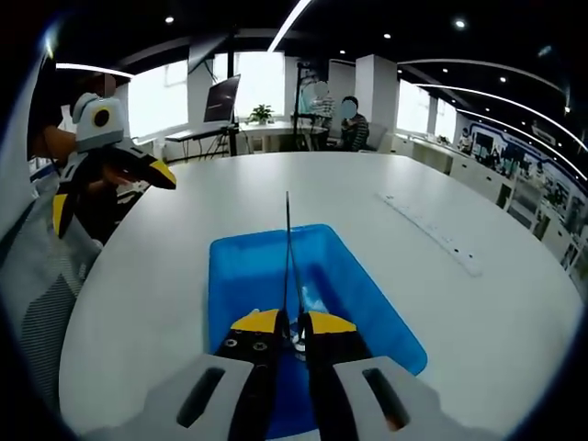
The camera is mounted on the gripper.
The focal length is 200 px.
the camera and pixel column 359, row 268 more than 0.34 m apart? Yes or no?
no
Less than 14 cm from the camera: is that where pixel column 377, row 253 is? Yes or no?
no
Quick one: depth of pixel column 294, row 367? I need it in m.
Pixel column 294, row 367 sits about 0.121 m away.
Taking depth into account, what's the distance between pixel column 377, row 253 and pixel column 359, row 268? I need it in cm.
~11.2 cm
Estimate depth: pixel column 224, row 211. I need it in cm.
About 33.1 cm.
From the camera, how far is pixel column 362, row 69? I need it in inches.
Looks like 122.7 in.
